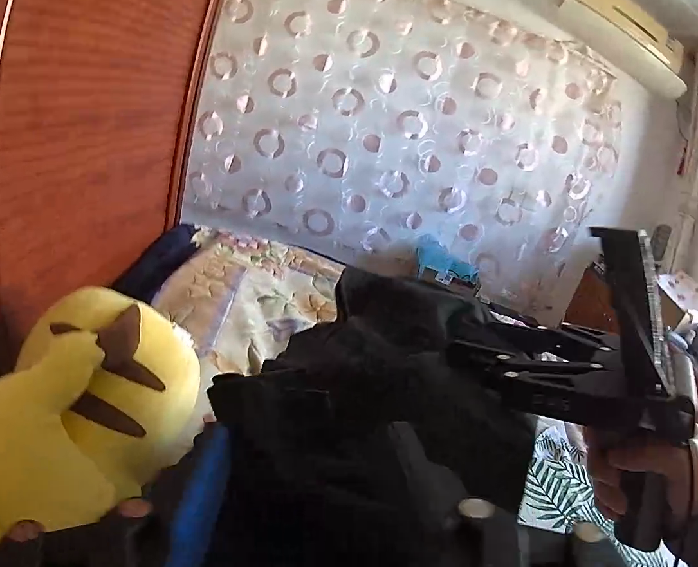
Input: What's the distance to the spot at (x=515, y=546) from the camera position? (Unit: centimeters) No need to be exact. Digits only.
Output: 6
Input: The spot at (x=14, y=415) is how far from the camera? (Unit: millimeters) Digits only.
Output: 204
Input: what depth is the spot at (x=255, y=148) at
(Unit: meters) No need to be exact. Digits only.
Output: 1.82
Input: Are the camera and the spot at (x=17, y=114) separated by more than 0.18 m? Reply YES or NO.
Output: YES.
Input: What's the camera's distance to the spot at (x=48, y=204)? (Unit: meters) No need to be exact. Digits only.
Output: 0.47
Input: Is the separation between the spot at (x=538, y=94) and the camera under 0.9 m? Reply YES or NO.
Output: NO.
